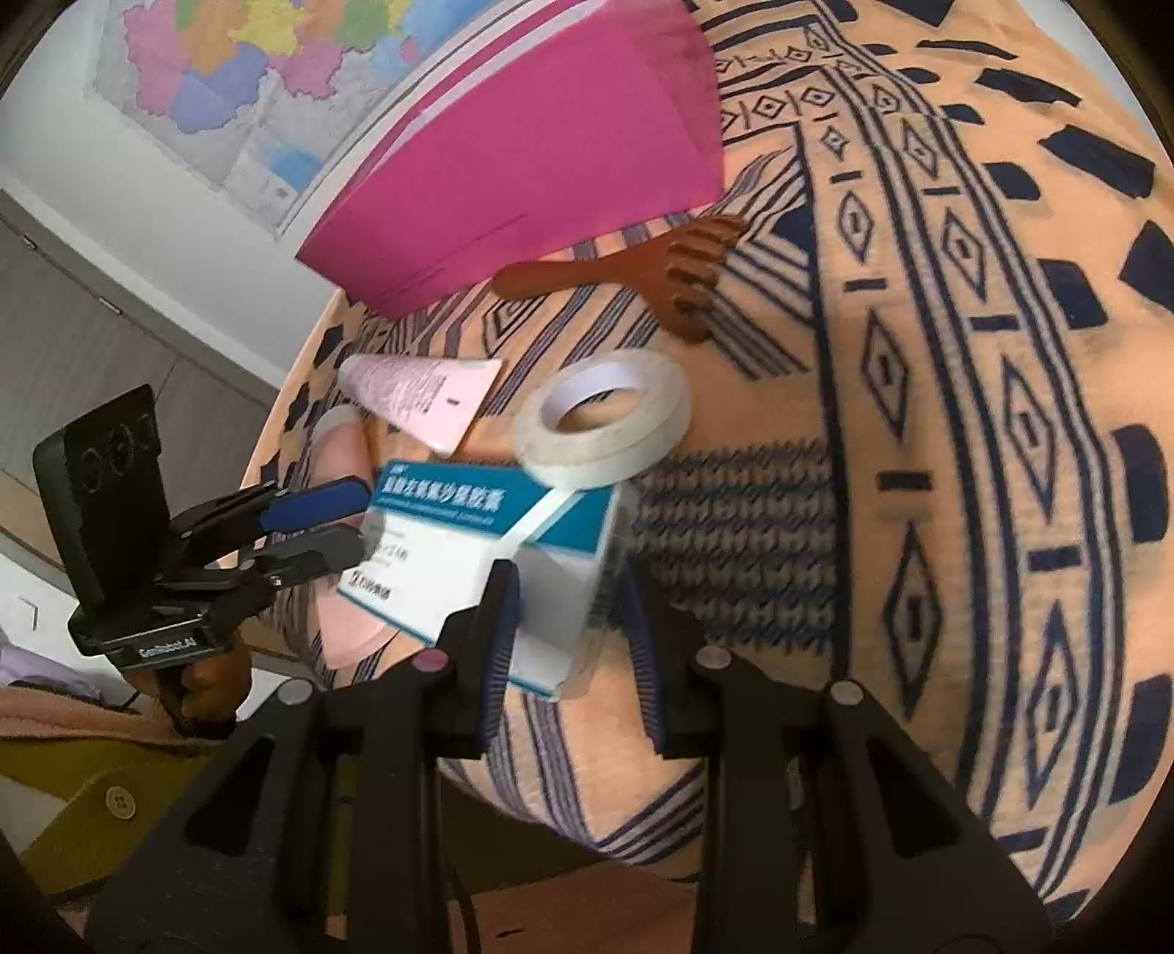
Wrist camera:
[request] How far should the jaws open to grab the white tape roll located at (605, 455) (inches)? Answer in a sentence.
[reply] The breadth of the white tape roll located at (605, 455) is about 2.3 in.
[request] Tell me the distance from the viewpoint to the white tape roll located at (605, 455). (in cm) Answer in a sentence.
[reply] The z-distance from the camera to the white tape roll located at (605, 455) is 12.5 cm.
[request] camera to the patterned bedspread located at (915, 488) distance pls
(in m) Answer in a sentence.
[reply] The range from the camera to the patterned bedspread located at (915, 488) is 0.088 m.
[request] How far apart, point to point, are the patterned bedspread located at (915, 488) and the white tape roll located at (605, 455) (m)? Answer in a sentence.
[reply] Taking depth into account, the patterned bedspread located at (915, 488) and the white tape roll located at (605, 455) are 0.085 m apart.
